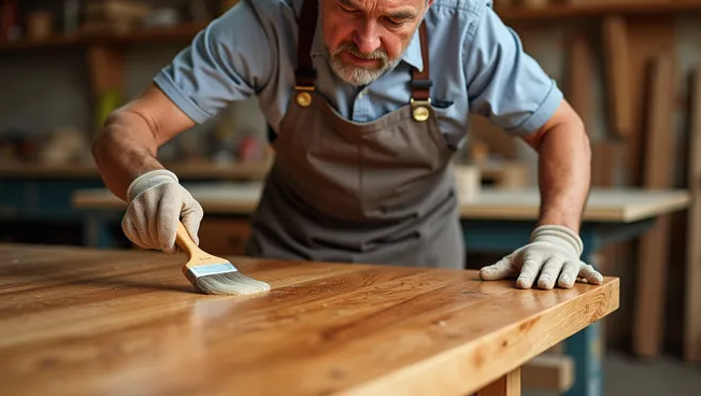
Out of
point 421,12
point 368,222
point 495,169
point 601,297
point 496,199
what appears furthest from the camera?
point 495,169

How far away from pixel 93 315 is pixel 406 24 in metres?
0.77

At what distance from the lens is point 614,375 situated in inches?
166

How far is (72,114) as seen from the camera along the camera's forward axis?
6362 millimetres

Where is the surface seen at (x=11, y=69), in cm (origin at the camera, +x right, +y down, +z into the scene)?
(-250, -95, 665)

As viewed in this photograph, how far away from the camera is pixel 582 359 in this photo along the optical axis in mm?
2608

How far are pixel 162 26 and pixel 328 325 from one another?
4906 mm

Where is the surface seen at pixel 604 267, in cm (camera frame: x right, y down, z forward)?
(133, 36, 462)

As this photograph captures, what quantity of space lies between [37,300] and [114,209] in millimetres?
2443

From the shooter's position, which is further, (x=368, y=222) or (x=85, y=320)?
(x=368, y=222)

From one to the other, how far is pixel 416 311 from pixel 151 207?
506 millimetres

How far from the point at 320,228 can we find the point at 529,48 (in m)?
3.20

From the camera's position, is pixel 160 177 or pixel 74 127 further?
pixel 74 127

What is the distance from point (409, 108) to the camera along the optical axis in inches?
71.4

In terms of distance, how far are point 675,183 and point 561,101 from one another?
3.06 meters

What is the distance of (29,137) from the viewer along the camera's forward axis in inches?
258

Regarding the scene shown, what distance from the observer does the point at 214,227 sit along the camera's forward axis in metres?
3.33

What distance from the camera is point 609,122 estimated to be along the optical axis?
15.7ft

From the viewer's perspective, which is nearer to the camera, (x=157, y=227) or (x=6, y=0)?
(x=157, y=227)

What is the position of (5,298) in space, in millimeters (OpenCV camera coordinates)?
(-474, 138, 1241)

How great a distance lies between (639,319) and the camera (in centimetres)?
456

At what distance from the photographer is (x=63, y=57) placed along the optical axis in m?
6.39

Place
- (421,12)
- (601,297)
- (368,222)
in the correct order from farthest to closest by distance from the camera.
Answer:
(368,222) > (421,12) > (601,297)
